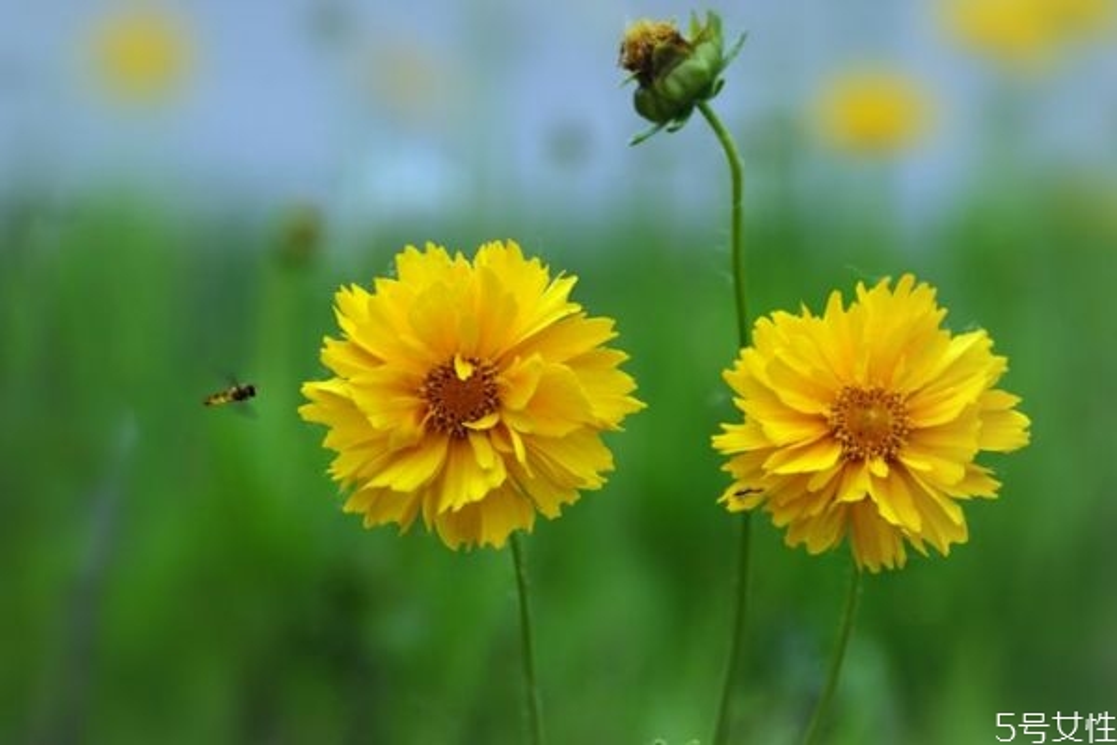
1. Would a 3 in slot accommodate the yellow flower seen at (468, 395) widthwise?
Yes.
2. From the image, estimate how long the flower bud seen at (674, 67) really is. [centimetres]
2.4 cm.
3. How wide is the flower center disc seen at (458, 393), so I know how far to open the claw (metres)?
0.013 m.
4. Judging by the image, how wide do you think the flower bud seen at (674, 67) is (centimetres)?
1.7 cm.
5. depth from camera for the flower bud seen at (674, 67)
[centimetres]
48.4 cm.
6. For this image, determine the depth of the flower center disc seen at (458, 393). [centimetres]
47.3 cm.
